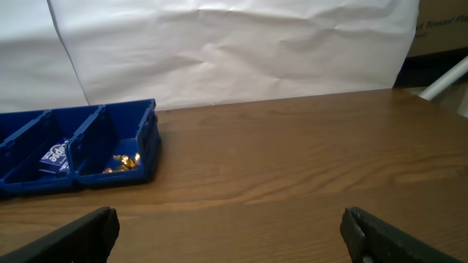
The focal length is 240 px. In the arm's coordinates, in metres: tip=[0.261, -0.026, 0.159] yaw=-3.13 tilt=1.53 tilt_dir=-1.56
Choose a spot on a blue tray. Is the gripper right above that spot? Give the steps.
Blue tray: at (107, 130)
Spot straight below the gripper: below the picture
Offset right in the picture ≈ -0.244 m
Offset up in the picture ≈ 0.310 m
Picture right, in the arm's axes = (cos(yaw), sin(yaw)) = (cos(-3.13), sin(-3.13)) = (-1.000, -0.012)
Picture up, in the arm's axes = (-sin(yaw), cos(yaw)) = (0.012, -1.000)
Move = offset right × picture right + offset up × picture up = -0.244 × (-1.000, -0.012) + 0.310 × (0.012, -1.000) = (0.248, -0.307) m
New position = tip + move = (0.261, -0.026) + (0.248, -0.307) = (0.509, -0.333) m
Distance to move = √(0.248² + (-0.307)²) = 0.395 m
Lined up (within 0.02 m)? 0.395 ≥ 0.02, so no
